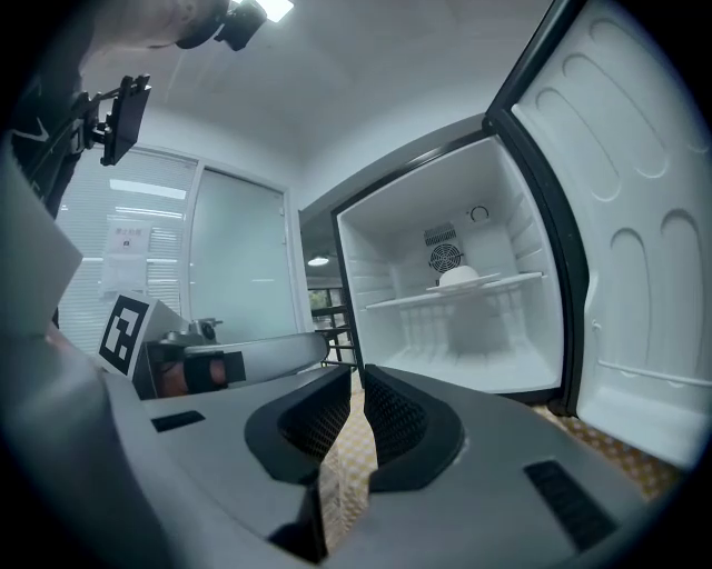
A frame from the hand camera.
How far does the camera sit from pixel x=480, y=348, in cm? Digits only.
36.3
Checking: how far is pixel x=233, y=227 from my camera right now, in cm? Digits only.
117.6
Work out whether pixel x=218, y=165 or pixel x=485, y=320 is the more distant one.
pixel x=218, y=165
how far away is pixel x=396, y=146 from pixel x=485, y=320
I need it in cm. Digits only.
145.7
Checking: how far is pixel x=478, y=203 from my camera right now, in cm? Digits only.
36.2
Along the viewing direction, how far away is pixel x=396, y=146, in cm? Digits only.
114.1
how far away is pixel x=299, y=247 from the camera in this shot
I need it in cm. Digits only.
166.0
